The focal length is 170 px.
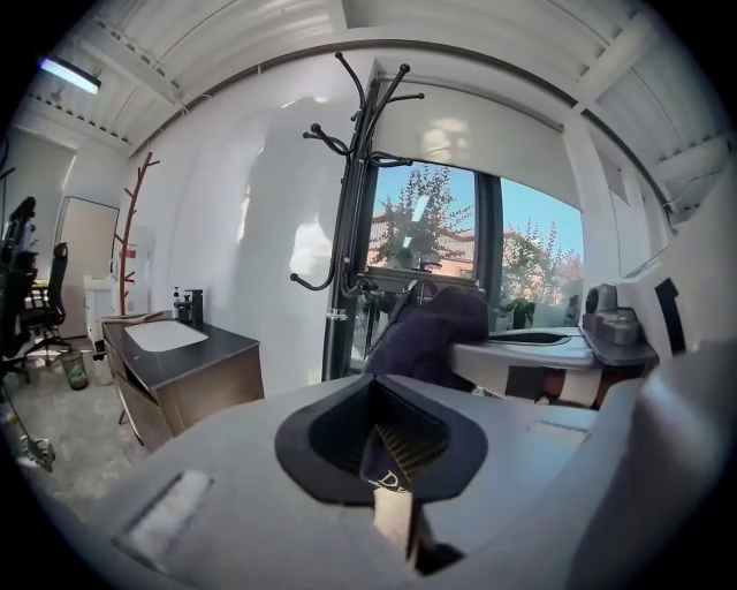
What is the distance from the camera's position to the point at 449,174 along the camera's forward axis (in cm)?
86.6

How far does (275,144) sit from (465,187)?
1.054m

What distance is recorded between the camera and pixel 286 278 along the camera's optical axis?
0.638m

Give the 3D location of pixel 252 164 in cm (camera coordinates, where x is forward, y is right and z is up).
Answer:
(65.0, -58.4, 63.6)

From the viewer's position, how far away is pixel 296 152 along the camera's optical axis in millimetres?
629

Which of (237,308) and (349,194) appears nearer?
(349,194)

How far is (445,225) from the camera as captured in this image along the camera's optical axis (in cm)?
88.0

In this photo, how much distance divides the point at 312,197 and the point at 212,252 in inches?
22.96

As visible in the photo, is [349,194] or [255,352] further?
[255,352]

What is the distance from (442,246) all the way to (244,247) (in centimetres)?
97.2

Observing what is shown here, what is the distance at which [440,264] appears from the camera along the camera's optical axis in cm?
88.7

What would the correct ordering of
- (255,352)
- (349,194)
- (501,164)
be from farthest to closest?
1. (501,164)
2. (255,352)
3. (349,194)

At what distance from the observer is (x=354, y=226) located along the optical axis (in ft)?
1.201

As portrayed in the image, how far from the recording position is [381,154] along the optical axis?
427 millimetres

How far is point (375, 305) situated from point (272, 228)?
0.642 metres

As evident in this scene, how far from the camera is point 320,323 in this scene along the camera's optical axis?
2.072 feet

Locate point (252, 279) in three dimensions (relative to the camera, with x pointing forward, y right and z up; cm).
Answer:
(65.3, -49.7, 5.2)
